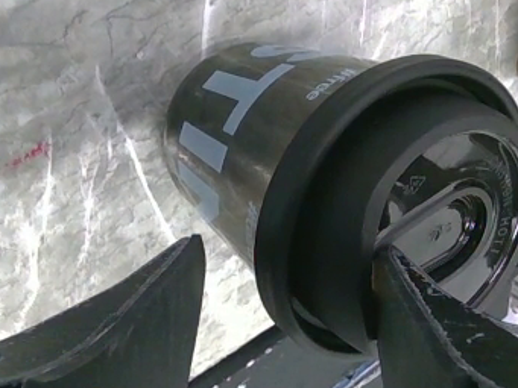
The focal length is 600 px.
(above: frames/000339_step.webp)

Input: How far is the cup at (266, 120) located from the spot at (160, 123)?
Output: The direct distance between the cup at (266, 120) and the spot at (160, 123) works out to 0.069 meters.
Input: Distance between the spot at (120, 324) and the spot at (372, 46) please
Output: The real-world distance between the spot at (120, 324) and the spot at (372, 46) is approximately 0.201 meters.
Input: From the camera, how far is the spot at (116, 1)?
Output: The distance from the camera to the spot at (116, 1) is 0.190 meters.
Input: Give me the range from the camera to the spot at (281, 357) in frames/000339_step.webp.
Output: By my estimate, the spot at (281, 357) in frames/000339_step.webp is 0.302 meters from the camera.
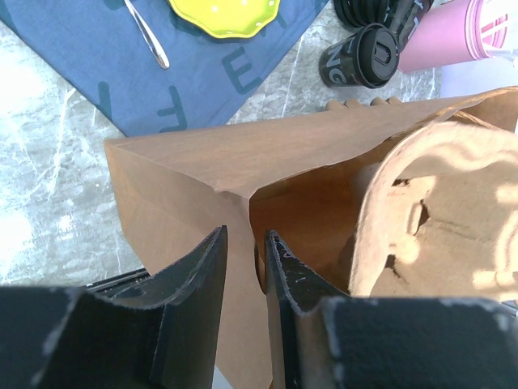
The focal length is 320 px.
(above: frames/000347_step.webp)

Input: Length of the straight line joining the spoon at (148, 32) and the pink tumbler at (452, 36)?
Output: From the spoon at (148, 32) to the pink tumbler at (452, 36) it is 0.487 meters.
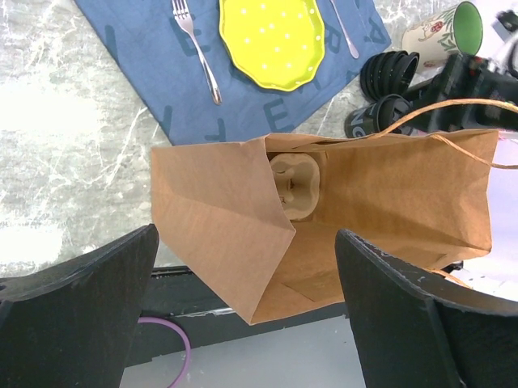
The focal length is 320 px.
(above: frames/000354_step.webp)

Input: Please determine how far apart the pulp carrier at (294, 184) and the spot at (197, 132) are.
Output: The real-world distance between the pulp carrier at (294, 184) and the spot at (197, 132) is approximately 0.180 meters.
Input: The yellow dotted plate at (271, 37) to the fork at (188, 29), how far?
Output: The distance of the yellow dotted plate at (271, 37) from the fork at (188, 29) is about 0.137 meters.
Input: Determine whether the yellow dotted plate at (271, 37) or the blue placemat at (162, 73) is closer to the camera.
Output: Looking at the yellow dotted plate at (271, 37) and the blue placemat at (162, 73), the camera sits closer to the blue placemat.
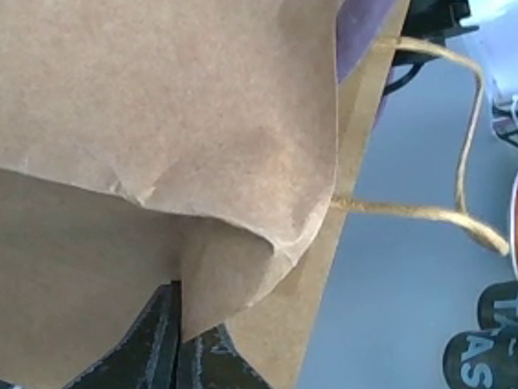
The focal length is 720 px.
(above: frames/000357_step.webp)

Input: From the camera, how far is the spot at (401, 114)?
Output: The camera sees the spot at (401, 114) at a depth of 0.717 meters.
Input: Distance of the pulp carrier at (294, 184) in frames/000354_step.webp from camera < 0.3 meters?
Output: No
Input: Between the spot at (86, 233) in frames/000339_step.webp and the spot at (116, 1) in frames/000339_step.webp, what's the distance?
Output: The spot at (86, 233) in frames/000339_step.webp and the spot at (116, 1) in frames/000339_step.webp are 0.080 meters apart.
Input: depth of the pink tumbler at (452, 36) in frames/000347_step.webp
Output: The z-distance from the camera to the pink tumbler at (452, 36) in frames/000347_step.webp is 0.524 meters.
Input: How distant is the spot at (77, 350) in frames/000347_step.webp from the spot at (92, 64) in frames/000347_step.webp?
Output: The Euclidean distance from the spot at (92, 64) in frames/000347_step.webp to the spot at (77, 350) in frames/000347_step.webp measures 0.380 meters.
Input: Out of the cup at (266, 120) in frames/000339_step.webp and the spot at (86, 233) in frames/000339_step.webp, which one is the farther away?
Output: Of the cup at (266, 120) in frames/000339_step.webp and the spot at (86, 233) in frames/000339_step.webp, the one sitting further away is the spot at (86, 233) in frames/000339_step.webp.
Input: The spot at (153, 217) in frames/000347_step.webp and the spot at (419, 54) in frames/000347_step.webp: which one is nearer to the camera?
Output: The spot at (153, 217) in frames/000347_step.webp and the spot at (419, 54) in frames/000347_step.webp differ in depth, and the closer of them is the spot at (153, 217) in frames/000347_step.webp.
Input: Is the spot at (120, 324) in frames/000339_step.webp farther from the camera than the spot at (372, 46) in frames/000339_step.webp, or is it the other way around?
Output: Of the spot at (120, 324) in frames/000339_step.webp and the spot at (372, 46) in frames/000339_step.webp, the camera is farther from the spot at (372, 46) in frames/000339_step.webp.
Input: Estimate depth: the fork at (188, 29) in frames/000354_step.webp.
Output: Looking through the camera, the fork at (188, 29) in frames/000354_step.webp is about 0.452 meters away.
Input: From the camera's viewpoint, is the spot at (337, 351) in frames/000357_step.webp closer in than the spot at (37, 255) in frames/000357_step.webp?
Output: No
